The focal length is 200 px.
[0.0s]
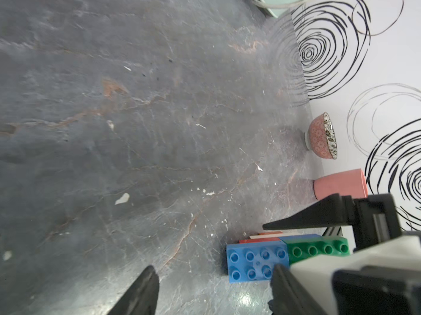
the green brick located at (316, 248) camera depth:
194 mm
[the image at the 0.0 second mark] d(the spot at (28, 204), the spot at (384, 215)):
218 mm
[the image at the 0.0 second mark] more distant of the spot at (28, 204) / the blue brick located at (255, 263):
the blue brick located at (255, 263)
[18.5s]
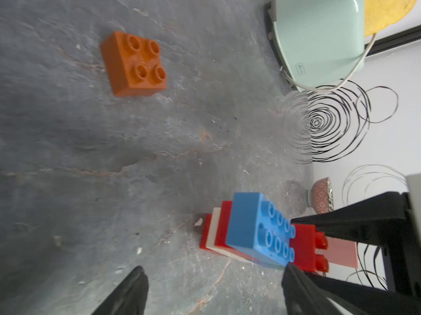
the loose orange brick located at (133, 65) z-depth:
127 mm
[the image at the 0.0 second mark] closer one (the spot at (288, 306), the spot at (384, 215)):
the spot at (288, 306)
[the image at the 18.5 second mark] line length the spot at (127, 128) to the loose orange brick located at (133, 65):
39 mm
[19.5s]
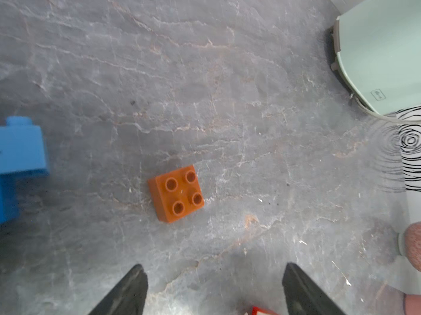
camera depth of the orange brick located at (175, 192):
143 mm
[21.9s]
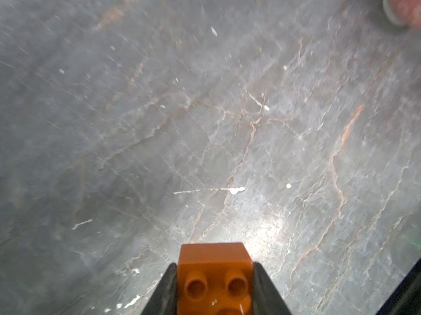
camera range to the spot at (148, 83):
186 mm
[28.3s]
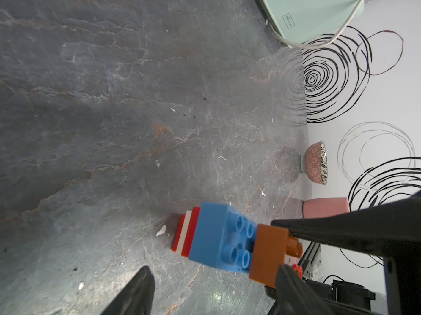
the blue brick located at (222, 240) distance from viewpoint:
109 mm
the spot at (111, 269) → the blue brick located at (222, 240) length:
84 mm
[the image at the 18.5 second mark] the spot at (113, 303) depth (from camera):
69 mm
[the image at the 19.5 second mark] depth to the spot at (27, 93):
119 mm
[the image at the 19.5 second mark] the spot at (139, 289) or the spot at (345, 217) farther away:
the spot at (345, 217)
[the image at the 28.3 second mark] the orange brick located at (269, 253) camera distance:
120 mm
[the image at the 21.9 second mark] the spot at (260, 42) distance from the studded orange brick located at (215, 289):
216 mm
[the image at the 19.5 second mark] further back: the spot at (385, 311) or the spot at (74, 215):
the spot at (385, 311)
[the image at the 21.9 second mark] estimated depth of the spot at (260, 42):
211 mm
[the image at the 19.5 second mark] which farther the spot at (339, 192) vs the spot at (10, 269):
the spot at (339, 192)
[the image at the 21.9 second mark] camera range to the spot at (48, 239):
161 mm
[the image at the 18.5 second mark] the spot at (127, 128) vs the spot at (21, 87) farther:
the spot at (127, 128)
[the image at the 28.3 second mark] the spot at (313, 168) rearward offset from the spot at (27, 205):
418 mm
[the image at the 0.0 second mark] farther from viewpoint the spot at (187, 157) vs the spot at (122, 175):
the spot at (187, 157)
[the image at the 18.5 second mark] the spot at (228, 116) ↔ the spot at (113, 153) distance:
158 mm
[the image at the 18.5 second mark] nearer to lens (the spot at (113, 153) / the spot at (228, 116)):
the spot at (113, 153)
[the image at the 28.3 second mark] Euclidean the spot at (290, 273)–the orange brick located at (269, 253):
38 mm
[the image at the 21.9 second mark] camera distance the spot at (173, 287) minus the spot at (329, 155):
-134 mm
